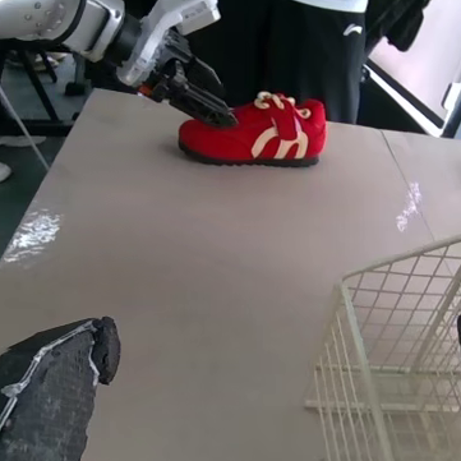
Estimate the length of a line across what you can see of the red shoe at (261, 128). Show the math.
Physical span ≈ 15.5 cm
Edge pixels: (182, 126), (325, 131)
Span in pixels = √((325 − 182)² + (131 − 126)²) = 143 px
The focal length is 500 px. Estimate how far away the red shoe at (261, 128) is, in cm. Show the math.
Distance = focal length × physical span ÷ span in pixels = 500 × 15.5 ÷ 143 = 54.2 cm
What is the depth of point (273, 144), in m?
0.530
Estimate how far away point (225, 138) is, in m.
0.520
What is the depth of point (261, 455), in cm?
29.0
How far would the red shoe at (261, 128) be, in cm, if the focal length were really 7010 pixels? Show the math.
Distance = focal length × physical span ÷ span in pixels = 7010 × 15.5 ÷ 143 = 759.8 cm
